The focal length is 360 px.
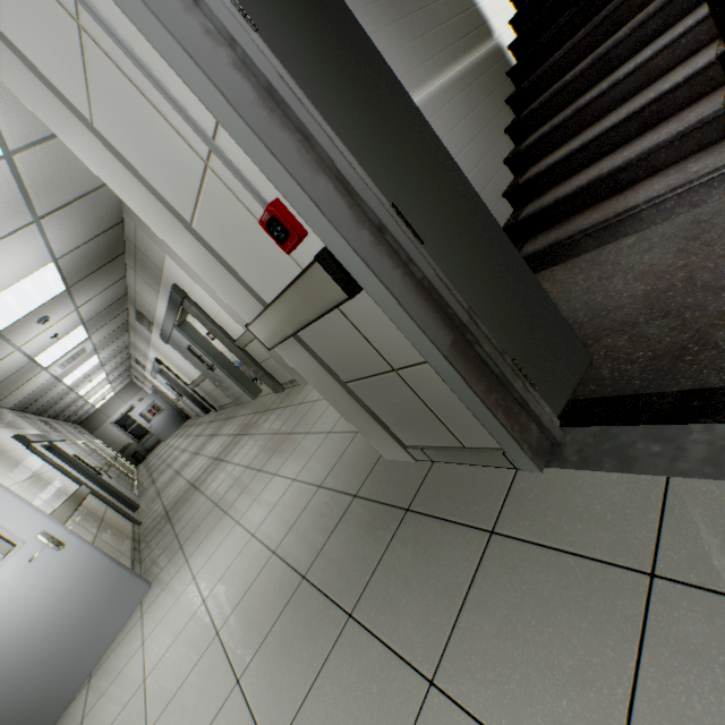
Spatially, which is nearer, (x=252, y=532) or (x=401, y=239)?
(x=401, y=239)

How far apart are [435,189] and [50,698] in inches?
168

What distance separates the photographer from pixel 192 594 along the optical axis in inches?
108

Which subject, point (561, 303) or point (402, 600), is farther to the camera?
point (561, 303)

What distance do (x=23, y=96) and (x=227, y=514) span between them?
3286 mm

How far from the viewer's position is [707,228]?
176 cm

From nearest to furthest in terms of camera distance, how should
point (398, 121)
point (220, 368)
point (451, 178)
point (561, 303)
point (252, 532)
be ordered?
point (398, 121) → point (451, 178) → point (561, 303) → point (252, 532) → point (220, 368)

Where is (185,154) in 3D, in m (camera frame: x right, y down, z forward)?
(-0.62, -0.72, 1.26)

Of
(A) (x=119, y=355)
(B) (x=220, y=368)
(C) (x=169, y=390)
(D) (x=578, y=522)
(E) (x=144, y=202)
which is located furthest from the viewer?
(C) (x=169, y=390)

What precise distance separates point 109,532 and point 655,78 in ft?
22.7

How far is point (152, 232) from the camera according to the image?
4.68 metres

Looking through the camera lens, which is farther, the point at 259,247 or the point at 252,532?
the point at 252,532

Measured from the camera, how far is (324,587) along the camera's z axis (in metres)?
1.77

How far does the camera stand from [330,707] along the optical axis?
1.28m

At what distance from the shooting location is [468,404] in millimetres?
1337

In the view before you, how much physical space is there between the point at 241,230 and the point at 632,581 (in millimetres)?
1656

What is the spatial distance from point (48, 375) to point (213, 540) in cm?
722

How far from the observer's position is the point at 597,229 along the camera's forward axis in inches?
89.7

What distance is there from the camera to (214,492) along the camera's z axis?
4.46m

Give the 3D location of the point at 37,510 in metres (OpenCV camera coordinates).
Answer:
(-2.77, 1.26, 3.10)

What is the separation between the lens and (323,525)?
86.1 inches

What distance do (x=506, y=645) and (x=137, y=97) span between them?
2040 millimetres

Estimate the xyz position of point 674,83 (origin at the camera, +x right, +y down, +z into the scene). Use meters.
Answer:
(1.77, -1.59, 2.06)
